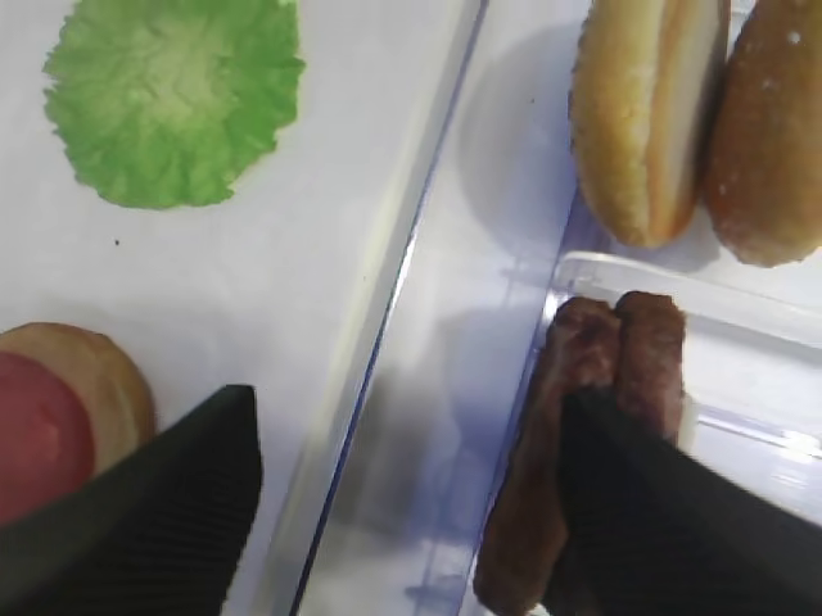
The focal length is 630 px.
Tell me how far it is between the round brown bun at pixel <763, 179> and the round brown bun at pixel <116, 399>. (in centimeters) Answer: 22.4 centimetres.
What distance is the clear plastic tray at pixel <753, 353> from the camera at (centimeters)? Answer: 21.9 centimetres.
